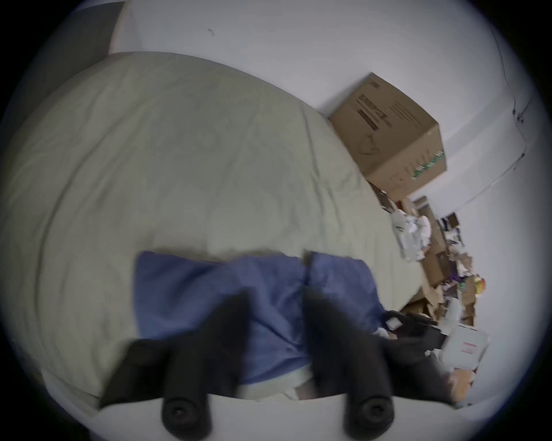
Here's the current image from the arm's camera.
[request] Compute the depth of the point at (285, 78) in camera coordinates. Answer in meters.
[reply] Around 0.729 m.
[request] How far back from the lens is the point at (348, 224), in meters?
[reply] The depth is 0.409 m.
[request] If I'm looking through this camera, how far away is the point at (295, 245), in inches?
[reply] Close to 10.8 in.
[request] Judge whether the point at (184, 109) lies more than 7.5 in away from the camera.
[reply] yes
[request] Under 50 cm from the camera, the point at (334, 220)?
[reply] yes
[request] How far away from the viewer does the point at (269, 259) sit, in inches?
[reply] It's about 8.7 in away.
